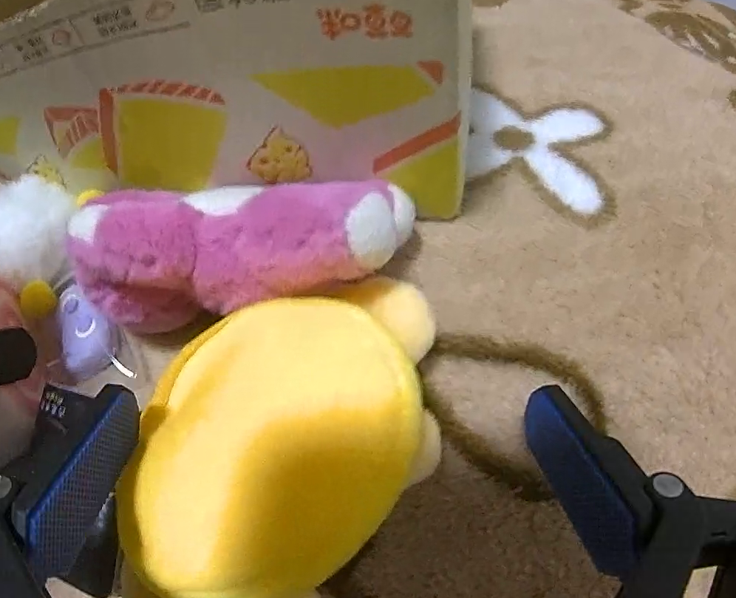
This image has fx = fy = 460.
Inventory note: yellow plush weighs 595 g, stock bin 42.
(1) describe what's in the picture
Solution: An open gripper with blue pads is over a yellow plush and a pink and white plush on a tan fuzzy blanket, with a printed box behind them and a few other small items at the left.
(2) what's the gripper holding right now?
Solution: Nothing, the jaws are open.
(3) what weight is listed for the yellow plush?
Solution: The yellow plush is listed at 595 g.
(4) How far is the surface at (223, 35) from me, looking through this camera? I need it in cm. Use a full sentence.
Solution: The depth of the surface at (223, 35) is 10.7 cm.
(5) which is nearer, the surface at (115, 24) or the surface at (213, 540)
Use a full sentence.
Solution: In this photo, of the surface at (115, 24) and the surface at (213, 540), the one closer to the camera is the surface at (213, 540).
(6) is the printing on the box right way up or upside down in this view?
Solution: The printing on the box is upside down.
